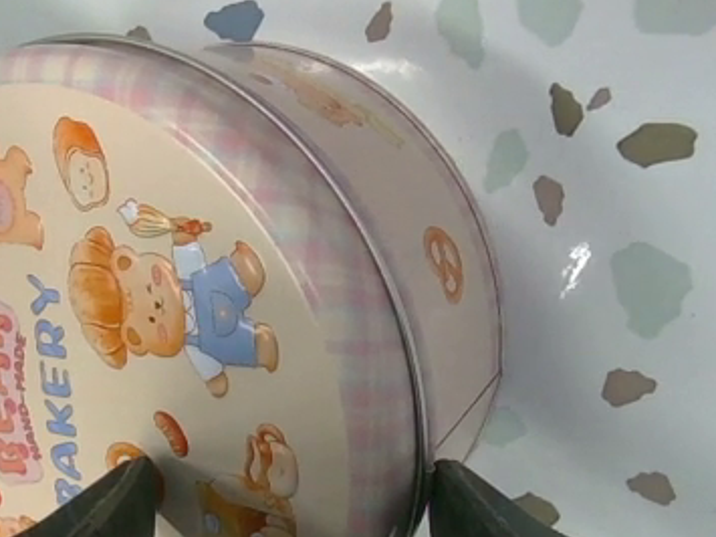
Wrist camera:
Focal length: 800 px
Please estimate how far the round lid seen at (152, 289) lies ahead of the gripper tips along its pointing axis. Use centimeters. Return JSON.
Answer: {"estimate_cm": 1.5}
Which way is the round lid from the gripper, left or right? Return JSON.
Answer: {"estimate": "left"}
